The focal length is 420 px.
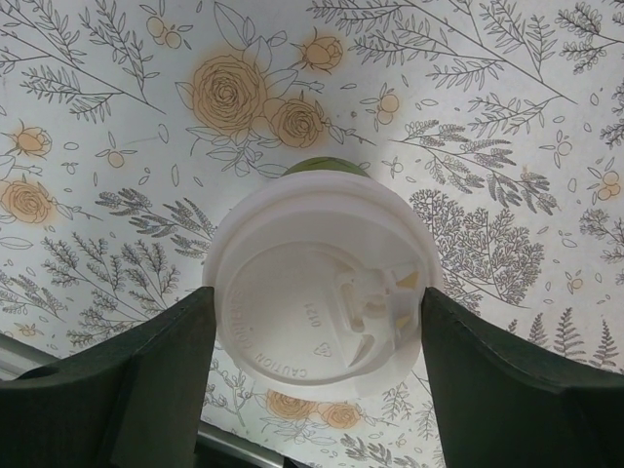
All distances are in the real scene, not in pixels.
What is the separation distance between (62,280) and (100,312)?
0.105ft

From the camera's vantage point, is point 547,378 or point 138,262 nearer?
point 547,378

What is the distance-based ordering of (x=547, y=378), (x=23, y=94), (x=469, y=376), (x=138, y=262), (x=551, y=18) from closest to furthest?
(x=547, y=378) → (x=469, y=376) → (x=551, y=18) → (x=23, y=94) → (x=138, y=262)

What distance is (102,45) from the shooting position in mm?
224

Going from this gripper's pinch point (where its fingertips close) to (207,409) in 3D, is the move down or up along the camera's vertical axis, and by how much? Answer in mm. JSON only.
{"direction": "down", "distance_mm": 113}

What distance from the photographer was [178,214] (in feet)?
0.853

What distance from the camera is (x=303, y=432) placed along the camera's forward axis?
1.077 feet

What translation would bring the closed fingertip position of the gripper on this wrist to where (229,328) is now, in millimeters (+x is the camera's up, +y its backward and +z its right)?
(-13, 0, -33)

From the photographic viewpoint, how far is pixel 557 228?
25.7 centimetres

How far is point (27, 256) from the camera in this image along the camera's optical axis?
274mm

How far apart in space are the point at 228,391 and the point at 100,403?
0.260m

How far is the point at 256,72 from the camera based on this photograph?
22.7 centimetres

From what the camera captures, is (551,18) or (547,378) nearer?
(547,378)

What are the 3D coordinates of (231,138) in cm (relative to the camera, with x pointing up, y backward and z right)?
(5.4, -24.1, -4.5)

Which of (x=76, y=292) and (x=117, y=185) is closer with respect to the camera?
(x=117, y=185)

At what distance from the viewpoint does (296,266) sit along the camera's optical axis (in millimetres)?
139

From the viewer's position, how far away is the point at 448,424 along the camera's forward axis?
0.112 m

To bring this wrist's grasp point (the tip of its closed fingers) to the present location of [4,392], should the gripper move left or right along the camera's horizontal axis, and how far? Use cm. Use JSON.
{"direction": "left", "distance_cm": 4.0}

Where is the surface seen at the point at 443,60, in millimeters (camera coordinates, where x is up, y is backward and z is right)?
(93, -222, 70)

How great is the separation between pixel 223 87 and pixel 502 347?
7.79 inches

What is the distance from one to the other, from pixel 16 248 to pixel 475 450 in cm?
29.1

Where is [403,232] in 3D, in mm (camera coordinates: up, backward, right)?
(0, -138, 30)

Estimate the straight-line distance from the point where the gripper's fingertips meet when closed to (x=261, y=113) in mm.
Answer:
127

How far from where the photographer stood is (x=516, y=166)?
0.242m

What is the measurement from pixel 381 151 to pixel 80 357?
0.195 meters

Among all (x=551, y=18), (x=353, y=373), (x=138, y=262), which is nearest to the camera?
(x=353, y=373)

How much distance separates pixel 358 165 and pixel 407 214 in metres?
0.108
